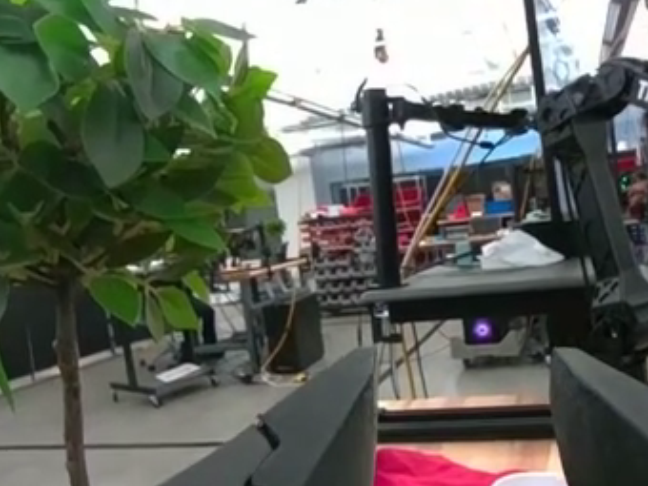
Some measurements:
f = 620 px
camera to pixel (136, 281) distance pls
Estimated at 0.31 m.
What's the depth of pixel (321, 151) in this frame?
I'd say 4.80 m.
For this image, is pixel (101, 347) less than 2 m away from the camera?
no
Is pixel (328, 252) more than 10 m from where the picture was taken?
no
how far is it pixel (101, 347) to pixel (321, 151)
It comes to 2.07 m.
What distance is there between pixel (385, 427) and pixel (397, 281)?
Approximately 0.42 m.
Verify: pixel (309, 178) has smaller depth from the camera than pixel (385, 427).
no
